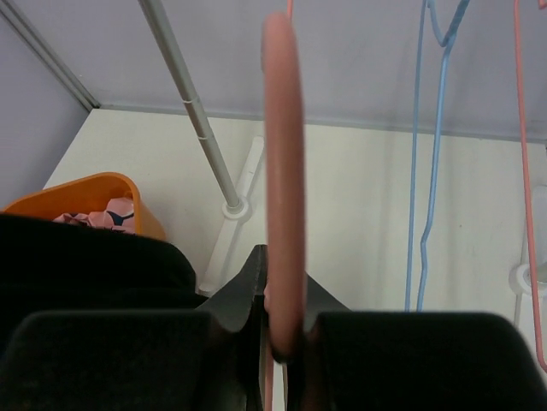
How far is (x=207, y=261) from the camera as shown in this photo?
2.155 ft

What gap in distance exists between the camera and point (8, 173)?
0.769 meters

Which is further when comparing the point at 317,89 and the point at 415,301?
the point at 317,89

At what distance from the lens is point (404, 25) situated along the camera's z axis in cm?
55.4

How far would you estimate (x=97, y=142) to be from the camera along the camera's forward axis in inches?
34.00

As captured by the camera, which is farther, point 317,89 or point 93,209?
point 317,89

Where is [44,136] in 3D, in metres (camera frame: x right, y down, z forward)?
(-0.592, -0.185, 0.844)

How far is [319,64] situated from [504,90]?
0.349m

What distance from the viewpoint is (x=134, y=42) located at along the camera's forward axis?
2.355 ft

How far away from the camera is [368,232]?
2.098 ft

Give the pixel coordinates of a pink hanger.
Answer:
[284,171]

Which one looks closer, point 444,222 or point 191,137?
point 444,222

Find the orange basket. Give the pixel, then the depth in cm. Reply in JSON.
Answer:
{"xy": [94, 193], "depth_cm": 61.1}

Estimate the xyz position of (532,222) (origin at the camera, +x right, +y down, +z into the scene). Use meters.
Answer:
(0.453, 0.023, 0.586)

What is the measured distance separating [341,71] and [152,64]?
0.431m

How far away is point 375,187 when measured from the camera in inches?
26.92

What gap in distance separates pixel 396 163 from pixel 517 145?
24.9 centimetres

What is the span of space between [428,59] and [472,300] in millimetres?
429

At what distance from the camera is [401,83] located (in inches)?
25.80
